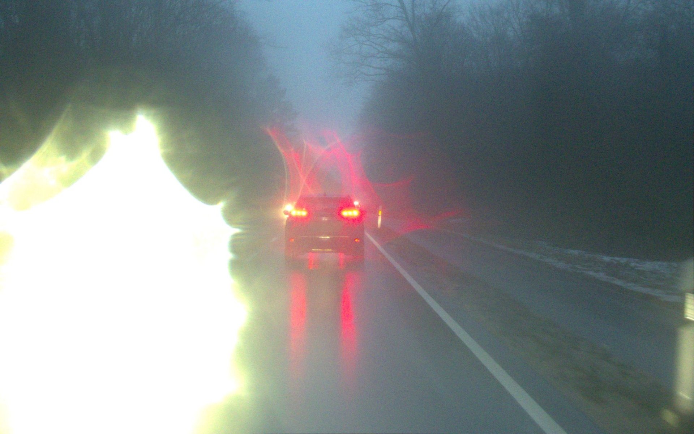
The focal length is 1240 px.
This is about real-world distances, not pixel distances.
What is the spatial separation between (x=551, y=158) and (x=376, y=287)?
35416 millimetres

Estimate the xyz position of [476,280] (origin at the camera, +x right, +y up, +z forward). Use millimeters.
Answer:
(2546, -1291, 23902)

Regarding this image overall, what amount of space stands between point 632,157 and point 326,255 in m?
22.0

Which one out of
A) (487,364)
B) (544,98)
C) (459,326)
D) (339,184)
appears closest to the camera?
(487,364)

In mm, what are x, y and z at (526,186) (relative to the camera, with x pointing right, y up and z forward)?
(8855, 1263, 60202)

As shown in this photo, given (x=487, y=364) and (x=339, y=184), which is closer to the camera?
(x=487, y=364)

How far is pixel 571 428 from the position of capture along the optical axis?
26.2 ft

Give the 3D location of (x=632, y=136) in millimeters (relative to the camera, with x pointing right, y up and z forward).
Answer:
(10468, 2741, 45139)

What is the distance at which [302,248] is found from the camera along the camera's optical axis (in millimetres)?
26000

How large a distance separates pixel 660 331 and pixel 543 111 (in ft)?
175

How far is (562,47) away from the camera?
4493 centimetres

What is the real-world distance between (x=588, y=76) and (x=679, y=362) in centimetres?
3719

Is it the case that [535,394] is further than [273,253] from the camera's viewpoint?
No

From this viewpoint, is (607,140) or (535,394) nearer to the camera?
(535,394)

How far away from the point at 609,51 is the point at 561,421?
126ft

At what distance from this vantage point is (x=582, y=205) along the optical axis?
150ft

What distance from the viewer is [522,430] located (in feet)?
27.6

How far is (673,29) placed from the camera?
63.4 m

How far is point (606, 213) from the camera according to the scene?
3909 centimetres

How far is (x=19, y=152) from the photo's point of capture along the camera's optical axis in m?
47.8

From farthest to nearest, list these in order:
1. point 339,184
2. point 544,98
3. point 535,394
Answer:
point 544,98 > point 339,184 > point 535,394

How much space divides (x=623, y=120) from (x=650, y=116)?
1250 millimetres

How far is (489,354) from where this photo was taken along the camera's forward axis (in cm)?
1196
